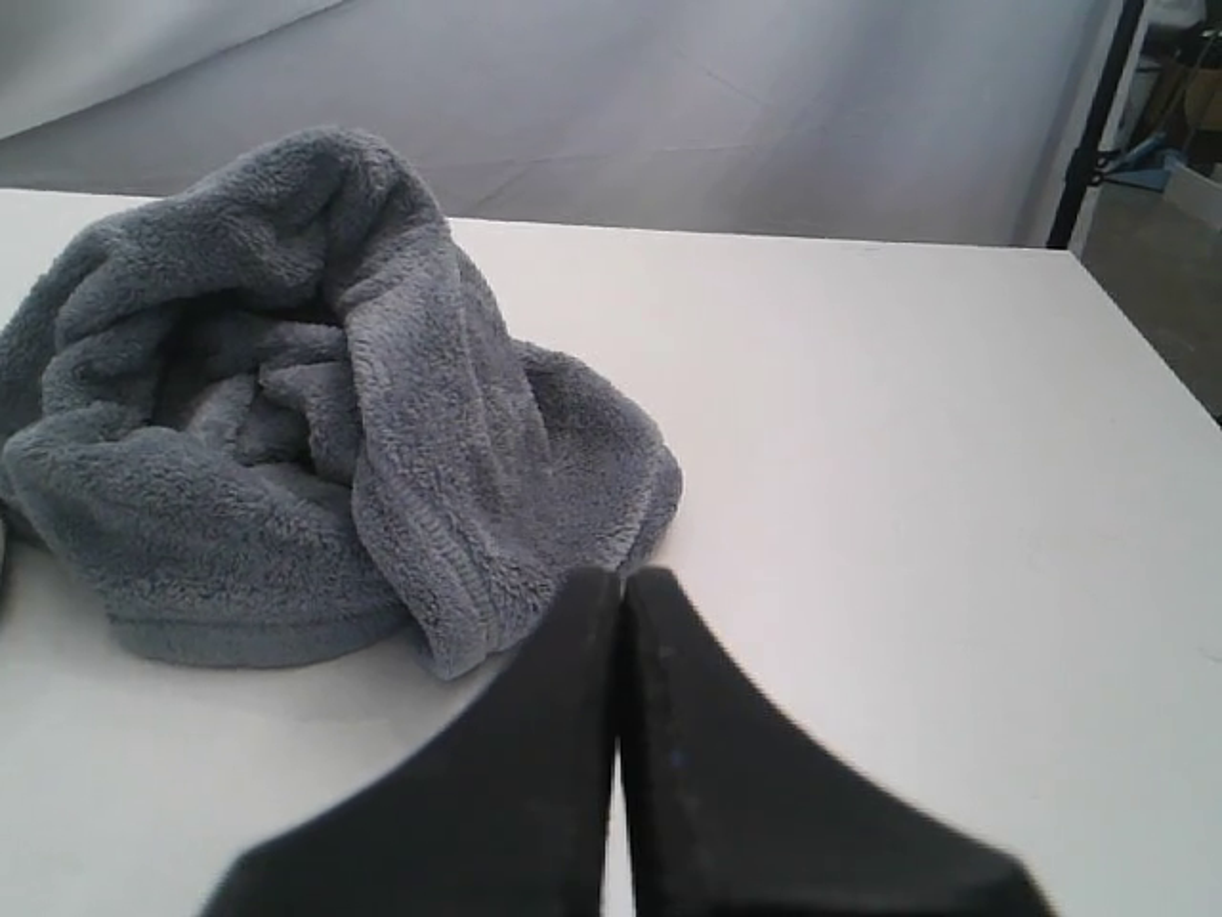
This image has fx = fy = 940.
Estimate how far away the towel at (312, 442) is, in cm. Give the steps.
Real span ≈ 20.5 cm
Edges: (114, 634), (483, 279)
Span in pixels = √((483 − 114)² + (634 − 279)²) = 512 px
Distance from the camera = focal length × real span ÷ span in pixels = 940 × 20.5 ÷ 512 = 37.6 cm
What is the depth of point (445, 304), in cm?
36.0
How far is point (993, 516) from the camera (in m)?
0.42
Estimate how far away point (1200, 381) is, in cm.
214.8
